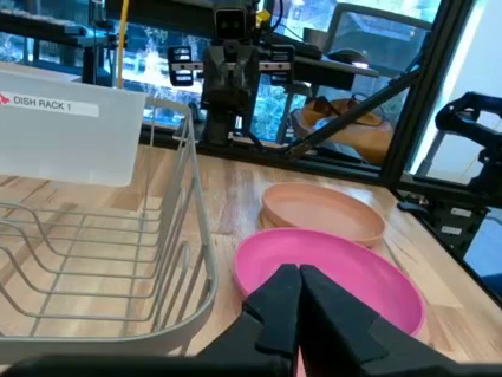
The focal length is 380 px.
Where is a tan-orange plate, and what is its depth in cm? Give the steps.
Position in the image: (307, 206)
Opposite edges: (262, 198), (384, 225)
Span in pixels = sqrt((384 - 262)^2 + (225 - 198)^2) = 125 px
Real span ≈ 18.2 cm
Depth = focal length * real span / span in pixels = 380 * 18.2 / 125 = 55.3 cm
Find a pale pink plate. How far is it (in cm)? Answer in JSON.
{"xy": [362, 272], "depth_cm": 43.8}
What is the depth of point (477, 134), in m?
0.819
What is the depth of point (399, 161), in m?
0.762
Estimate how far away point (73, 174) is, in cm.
40.4
